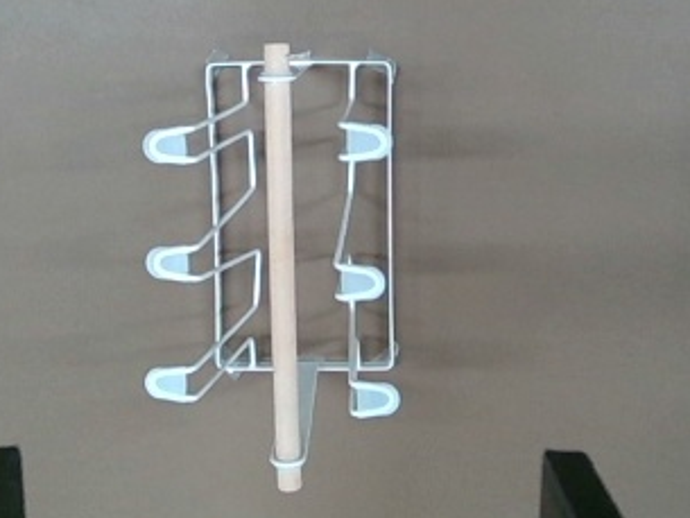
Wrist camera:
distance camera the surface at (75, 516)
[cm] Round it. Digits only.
71
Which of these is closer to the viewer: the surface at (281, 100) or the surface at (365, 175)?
surface at (281, 100)
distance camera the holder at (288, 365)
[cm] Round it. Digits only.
49
